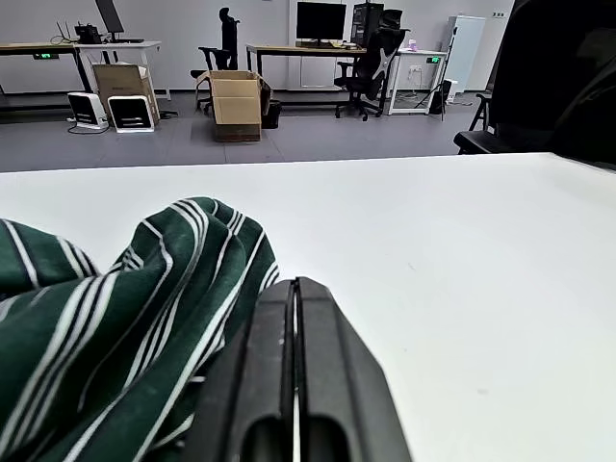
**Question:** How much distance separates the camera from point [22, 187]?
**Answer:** 0.307 m

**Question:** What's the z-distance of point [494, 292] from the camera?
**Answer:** 0.224 m

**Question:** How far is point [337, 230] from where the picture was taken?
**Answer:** 0.277 m

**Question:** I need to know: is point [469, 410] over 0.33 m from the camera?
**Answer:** No

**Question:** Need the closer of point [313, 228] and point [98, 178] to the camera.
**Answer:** Point [313, 228]

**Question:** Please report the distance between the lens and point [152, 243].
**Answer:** 0.172 m

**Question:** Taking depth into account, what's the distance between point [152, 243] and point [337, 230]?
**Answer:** 0.160 m

